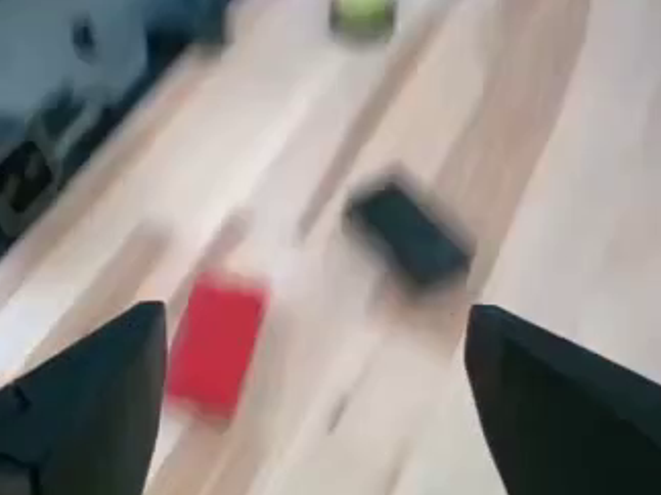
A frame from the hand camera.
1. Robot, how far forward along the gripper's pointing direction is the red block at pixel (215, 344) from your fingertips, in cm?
16.6 cm.
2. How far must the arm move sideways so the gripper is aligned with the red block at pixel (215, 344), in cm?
3.0 cm to the left.
